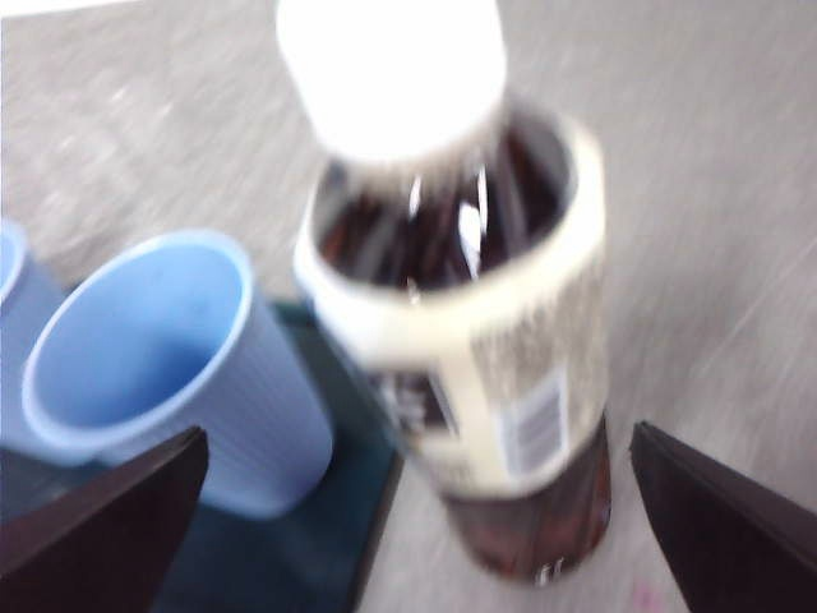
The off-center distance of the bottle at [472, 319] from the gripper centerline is 0.7 centimeters right.
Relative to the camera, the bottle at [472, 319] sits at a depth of 9.0 centimeters.
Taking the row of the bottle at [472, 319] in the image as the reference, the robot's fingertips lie below it.
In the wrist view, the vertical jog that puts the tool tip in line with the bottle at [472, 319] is 3.7 centimeters up.
